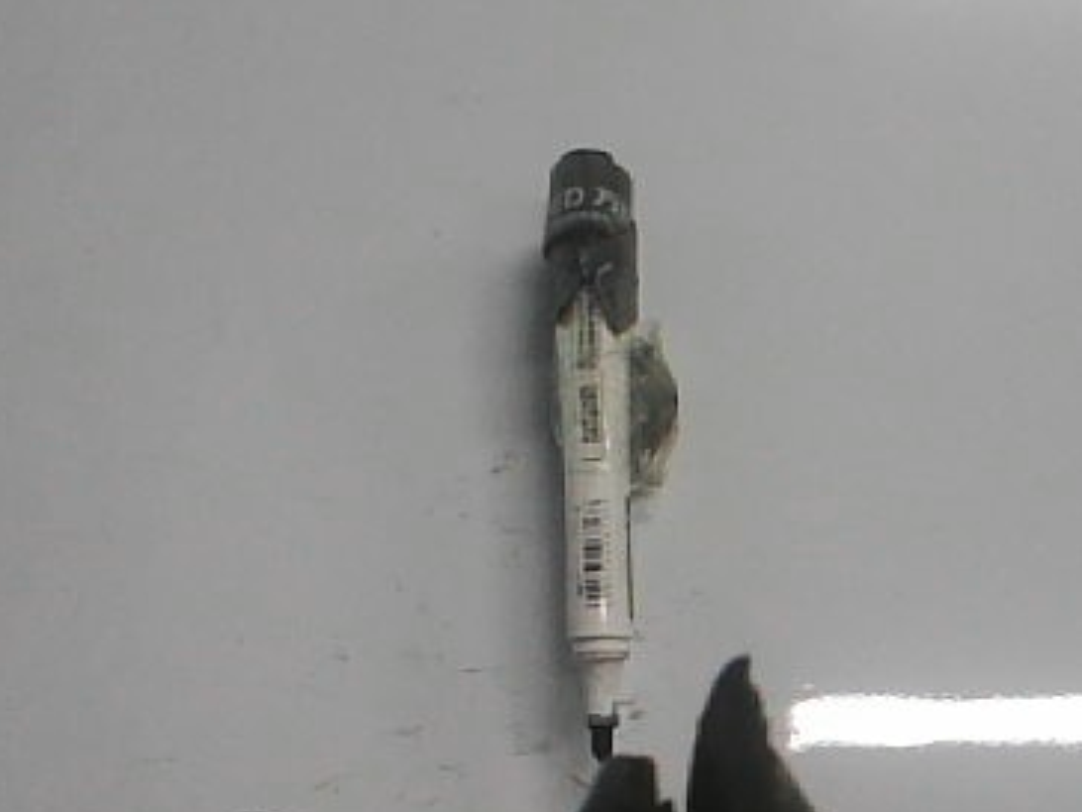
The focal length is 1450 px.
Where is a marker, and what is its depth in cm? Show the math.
Location: (613, 376)
Opposite edges: (597, 151), (629, 659)
Size in pixels = √((629 − 597)² + (659 − 151)²) = 509 px
Real size ≈ 11.4 cm
Distance from the camera = focal length × real size ÷ size in pixels = 1450 × 11.4 ÷ 509 = 32.5 cm
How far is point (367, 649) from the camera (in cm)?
33.7
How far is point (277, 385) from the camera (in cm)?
34.8
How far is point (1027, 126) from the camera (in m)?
0.36
